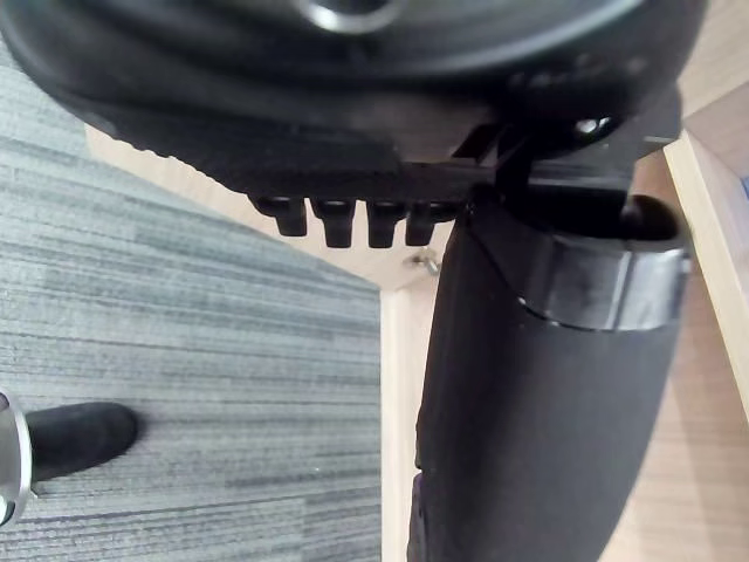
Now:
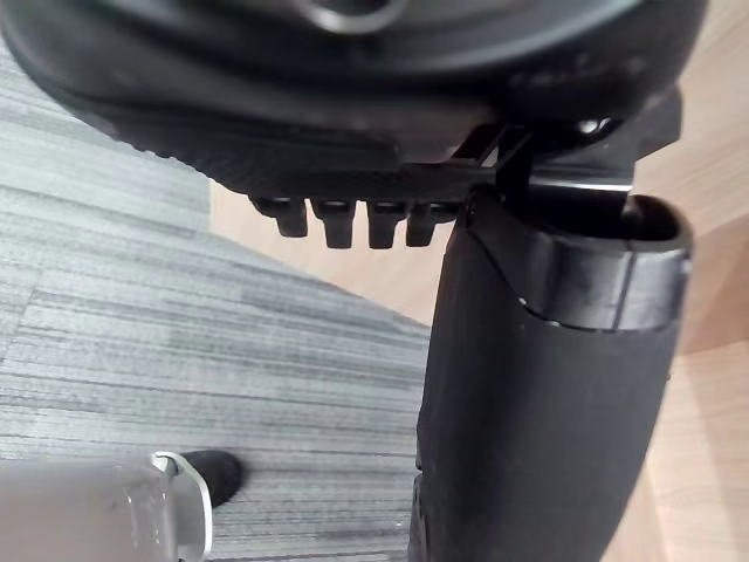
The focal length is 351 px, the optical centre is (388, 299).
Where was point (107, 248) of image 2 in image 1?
out of view
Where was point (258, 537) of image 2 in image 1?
[158, 489]
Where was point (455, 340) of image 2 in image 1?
on the gripper
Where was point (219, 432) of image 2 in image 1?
[110, 383]
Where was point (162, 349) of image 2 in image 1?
[36, 291]
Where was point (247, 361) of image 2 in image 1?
[144, 307]
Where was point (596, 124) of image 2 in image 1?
on the gripper
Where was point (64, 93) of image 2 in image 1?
on the gripper
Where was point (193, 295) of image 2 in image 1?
[74, 231]
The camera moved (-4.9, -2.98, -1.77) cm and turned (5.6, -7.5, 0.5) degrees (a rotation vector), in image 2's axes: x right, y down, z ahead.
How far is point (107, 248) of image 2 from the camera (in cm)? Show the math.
In image 1: out of view, so can't triangulate
Depth: about 48.8 cm
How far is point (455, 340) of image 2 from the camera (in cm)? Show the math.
In image 1: it moves with the camera, so can't triangulate
Depth: about 5.6 cm
